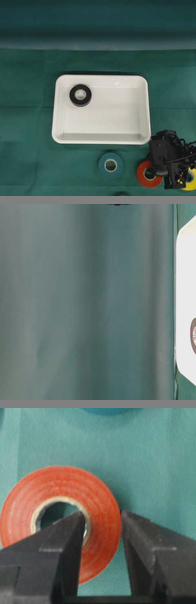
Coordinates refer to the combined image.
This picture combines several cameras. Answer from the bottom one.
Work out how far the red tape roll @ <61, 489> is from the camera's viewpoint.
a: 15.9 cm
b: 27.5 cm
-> a: 15.9 cm
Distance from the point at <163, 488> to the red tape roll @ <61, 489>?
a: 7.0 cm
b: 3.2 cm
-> a: 7.0 cm
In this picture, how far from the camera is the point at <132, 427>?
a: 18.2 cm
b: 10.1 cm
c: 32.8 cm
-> a: 18.2 cm
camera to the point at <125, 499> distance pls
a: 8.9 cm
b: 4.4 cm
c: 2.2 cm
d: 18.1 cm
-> d: 18.1 cm
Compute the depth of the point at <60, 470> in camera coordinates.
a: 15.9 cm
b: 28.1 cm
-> a: 15.9 cm
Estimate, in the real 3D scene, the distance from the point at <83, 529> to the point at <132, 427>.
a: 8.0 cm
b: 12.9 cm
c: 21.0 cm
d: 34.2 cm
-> a: 8.0 cm
